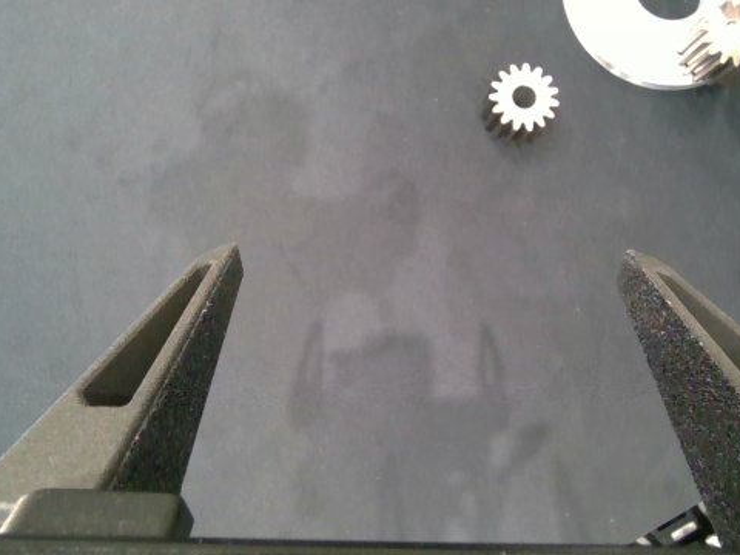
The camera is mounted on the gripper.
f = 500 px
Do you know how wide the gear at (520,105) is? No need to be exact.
4 cm
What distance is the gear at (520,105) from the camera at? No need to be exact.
31 cm
